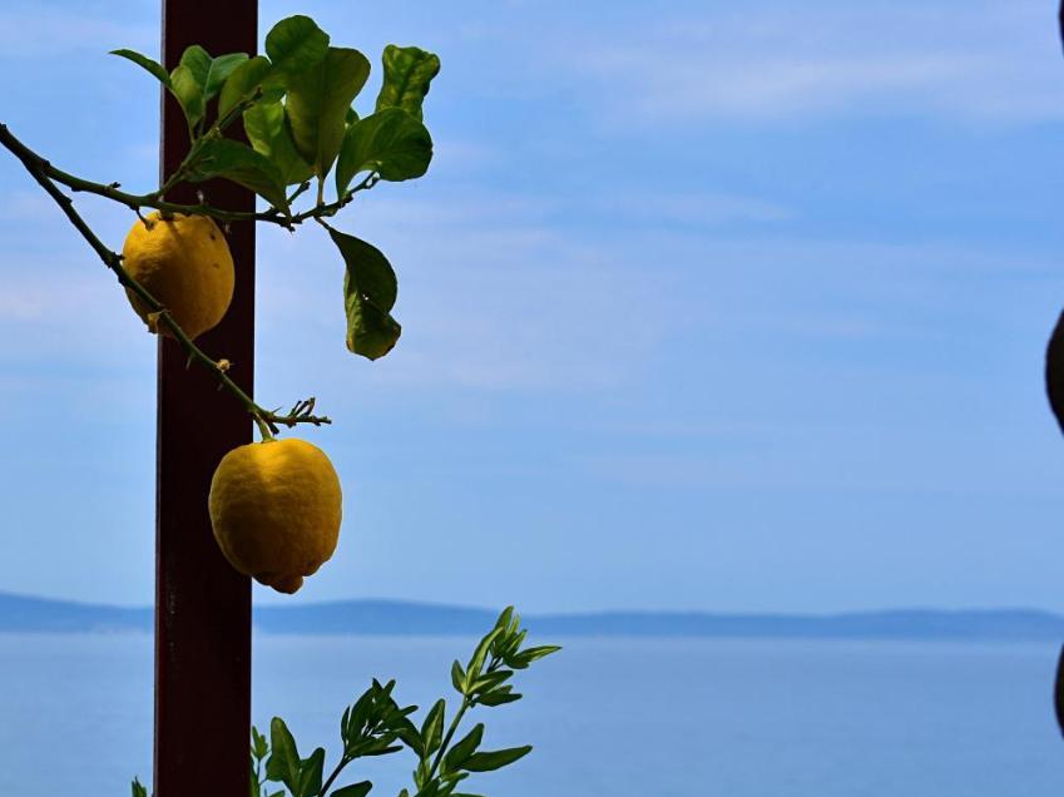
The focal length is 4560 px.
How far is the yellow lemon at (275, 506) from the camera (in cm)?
259.3
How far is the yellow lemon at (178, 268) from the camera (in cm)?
262.9
